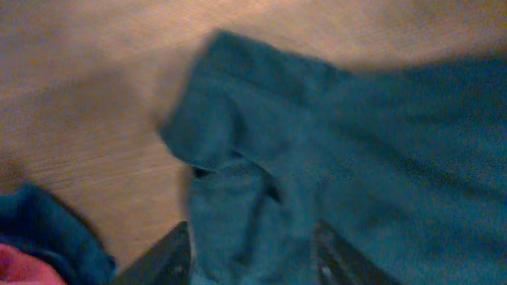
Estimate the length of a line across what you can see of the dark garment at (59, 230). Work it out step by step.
Actual span ≈ 4.4 cm
Edge pixels: (42, 259), (70, 214)
Apparent span = √((70 − 42)² + (259 − 214)²) = 53 px
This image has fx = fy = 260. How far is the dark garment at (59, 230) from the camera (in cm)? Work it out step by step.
Depth = focal length × actual span / apparent span = 260 × 4.4 / 53 = 21.6 cm
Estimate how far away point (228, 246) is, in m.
0.212
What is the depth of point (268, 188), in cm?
21.0
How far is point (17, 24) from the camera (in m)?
0.239
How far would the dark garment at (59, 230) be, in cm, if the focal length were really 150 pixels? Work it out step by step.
Depth = focal length × actual span / apparent span = 150 × 4.4 / 53 = 12.5 cm
